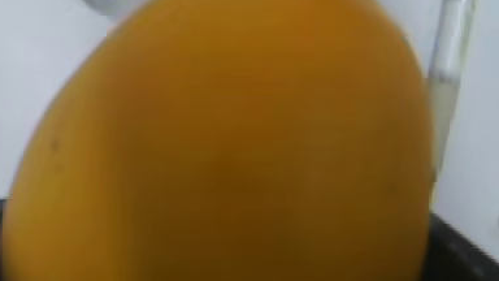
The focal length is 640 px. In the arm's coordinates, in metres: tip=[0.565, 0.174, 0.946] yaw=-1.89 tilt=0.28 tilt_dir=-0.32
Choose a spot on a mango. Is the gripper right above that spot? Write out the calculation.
Mango: pixel (222, 191)
Spot straight below the gripper: (204, 264)
Error right in the picture ≈ 0.001 m
Error up in the picture ≈ 0.025 m
Picture right, in the arm's axes = (cos(yaw), sin(yaw)) = (cos(-1.89), sin(-1.89)) = (-0.314, -0.949)
Picture up, in the arm's axes = (-sin(yaw), cos(yaw)) = (0.949, -0.314)
Move = error right × picture right + error up × picture up = 0.001 × (-0.314, -0.949) + 0.025 × (0.949, -0.314) = (0.023, -0.009) m
Target = tip + move = (0.565, 0.174) + (0.023, -0.009) = (0.588, 0.165) m
Distance to move = √(0.023² + (-0.009)²) = 0.025 m
Lined up (within 0.02 m)? 0.025 ≥ 0.02, so no
